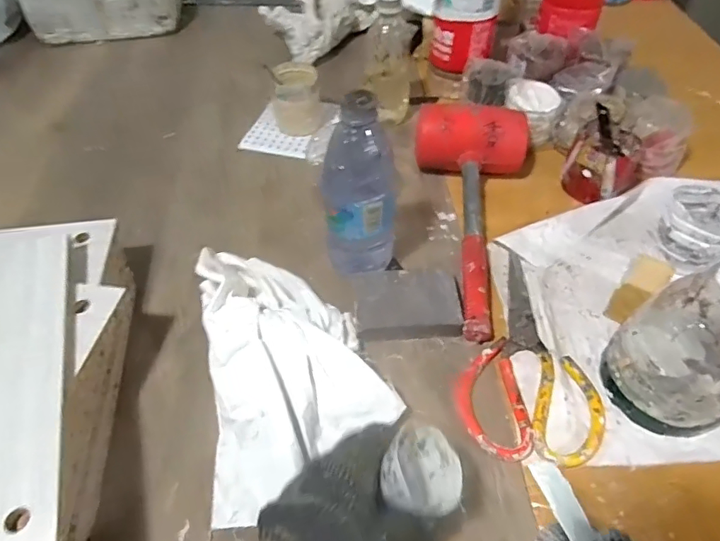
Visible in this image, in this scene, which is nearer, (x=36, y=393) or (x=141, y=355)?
(x=36, y=393)

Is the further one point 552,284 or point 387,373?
point 552,284

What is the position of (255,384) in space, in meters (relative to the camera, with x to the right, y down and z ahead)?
(-0.085, 0.092, 0.418)

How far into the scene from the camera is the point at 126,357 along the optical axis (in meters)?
0.476

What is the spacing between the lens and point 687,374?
37.7cm

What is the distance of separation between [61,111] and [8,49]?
235mm

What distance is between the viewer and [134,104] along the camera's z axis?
0.757 metres

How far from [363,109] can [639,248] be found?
337 mm

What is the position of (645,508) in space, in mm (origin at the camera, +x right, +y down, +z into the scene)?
(220, 183, 397)

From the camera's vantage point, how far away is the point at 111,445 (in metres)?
0.427

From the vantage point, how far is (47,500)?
12.52 inches

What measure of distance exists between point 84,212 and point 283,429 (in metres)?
0.354

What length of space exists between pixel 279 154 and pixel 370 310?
0.291 m

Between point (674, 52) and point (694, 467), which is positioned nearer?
point (694, 467)

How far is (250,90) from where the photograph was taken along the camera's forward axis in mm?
781

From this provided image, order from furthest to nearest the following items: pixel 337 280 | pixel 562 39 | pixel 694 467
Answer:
pixel 562 39 → pixel 337 280 → pixel 694 467

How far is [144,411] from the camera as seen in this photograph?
0.443m

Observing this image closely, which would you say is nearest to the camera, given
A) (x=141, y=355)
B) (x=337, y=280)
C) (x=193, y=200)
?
(x=141, y=355)

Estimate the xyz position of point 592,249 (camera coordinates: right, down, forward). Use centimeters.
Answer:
(25.0, -2.2, 55.6)

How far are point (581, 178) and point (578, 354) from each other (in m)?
0.220

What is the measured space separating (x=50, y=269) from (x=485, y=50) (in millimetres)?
584

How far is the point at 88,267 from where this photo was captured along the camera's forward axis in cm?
46.9

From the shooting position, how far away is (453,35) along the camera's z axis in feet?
2.233
